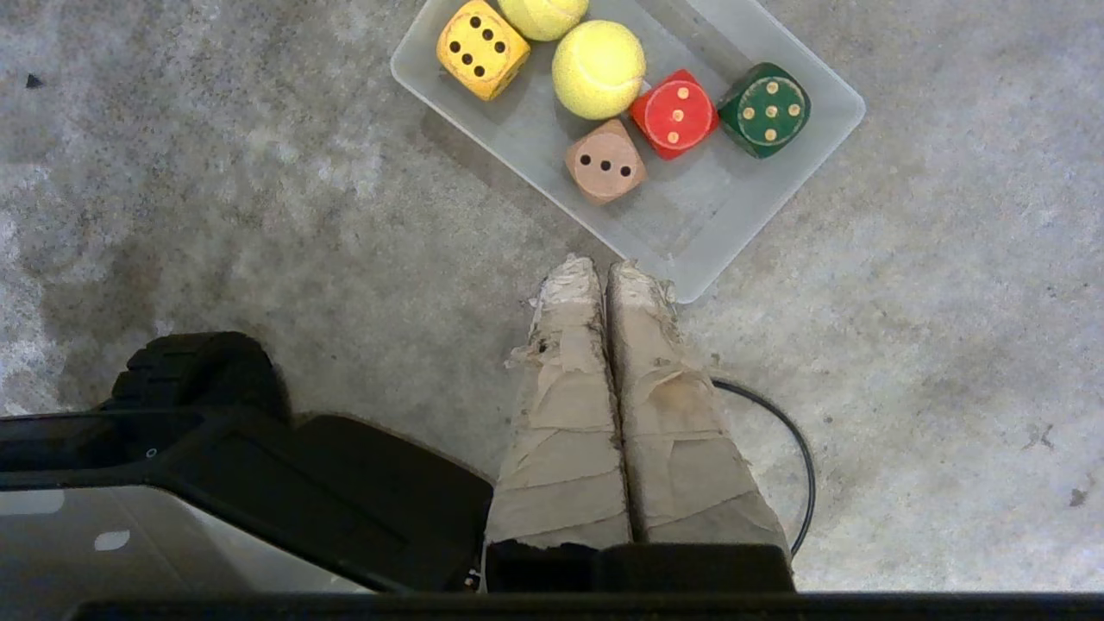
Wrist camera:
Question: xyz of the tennis ball relative to the camera, in meters, axes x right, y down, z forward.
Answer: (0.030, -0.167, 0.358)

